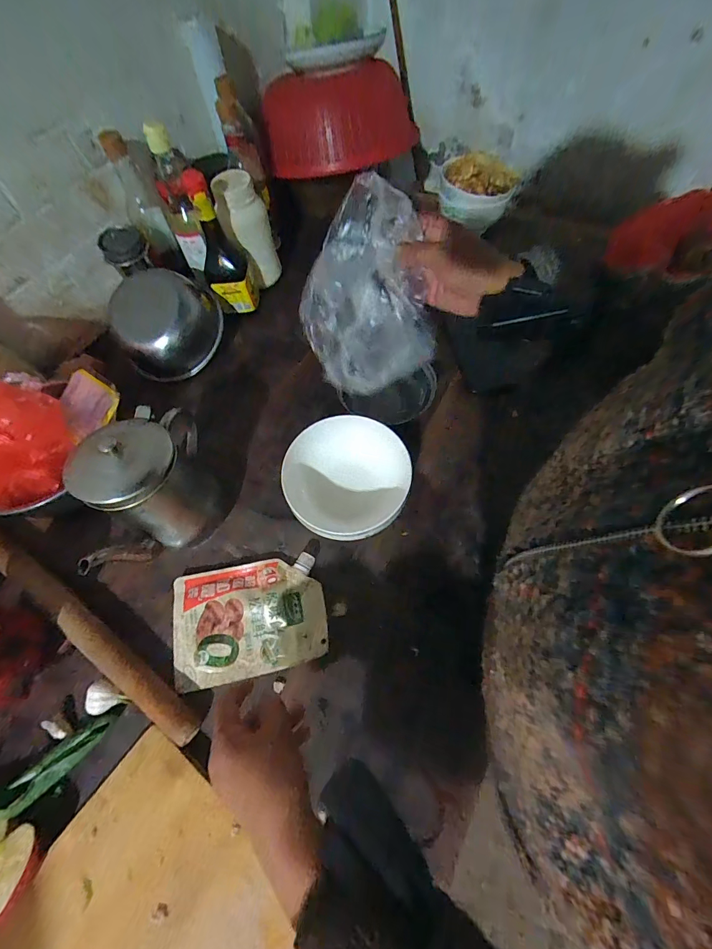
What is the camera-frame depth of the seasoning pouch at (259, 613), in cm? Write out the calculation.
Opposite edges: (172, 637), (325, 606)
Physical size across the line of sight ≈ 18.1 cm
Size in the image = √((325 - 172)² + (637 - 606)²) = 156 px
Focal length ≈ 380 px
Distance = focal length · physical size / size in the image = 380 · 18.1 / 156 = 44.1 cm
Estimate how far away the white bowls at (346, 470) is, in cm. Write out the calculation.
Opposite edges: (280, 478), (412, 478)
Physical size across the line of sight ≈ 17.1 cm
Size in the image = 412 - 280 = 132 px
Distance = focal length · physical size / size in the image = 380 · 17.1 / 132 = 49.2 cm
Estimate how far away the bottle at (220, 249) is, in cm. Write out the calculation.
Opposite edges: (182, 173), (252, 313)
Physical size across the line of sight ≈ 26.0 cm
Size in the image = √((252 - 182)² + (313 - 173)²) = 157 px
Distance = focal length · physical size / size in the image = 380 · 26.0 / 157 = 62.9 cm
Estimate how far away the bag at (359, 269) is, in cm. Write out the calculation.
Opposite edges: (355, 177), (382, 390)
Physical size across the line of sight ≈ 20.7 cm
Size in the image = √((382 - 355)² + (390 - 177)²) = 215 px
Distance = focal length · physical size / size in the image = 380 · 20.7 / 215 = 36.6 cm
